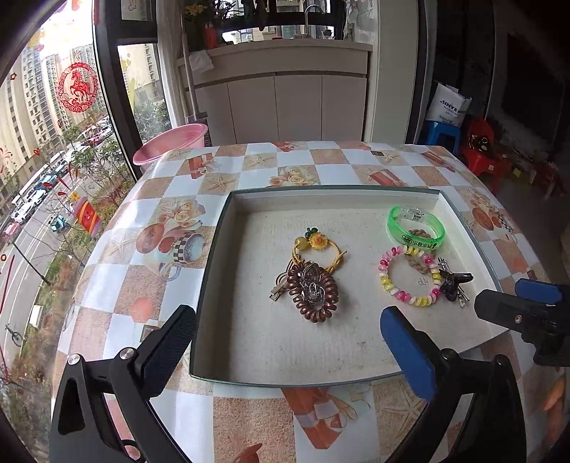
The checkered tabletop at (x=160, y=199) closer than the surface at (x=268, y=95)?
Yes

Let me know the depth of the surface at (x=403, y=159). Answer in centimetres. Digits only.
37.7

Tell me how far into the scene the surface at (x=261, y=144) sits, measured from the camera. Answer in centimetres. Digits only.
43.7

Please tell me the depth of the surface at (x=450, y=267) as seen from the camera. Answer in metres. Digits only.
0.204

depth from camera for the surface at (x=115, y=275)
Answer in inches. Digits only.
8.1

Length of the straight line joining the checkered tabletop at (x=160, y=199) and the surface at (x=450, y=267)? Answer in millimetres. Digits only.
414

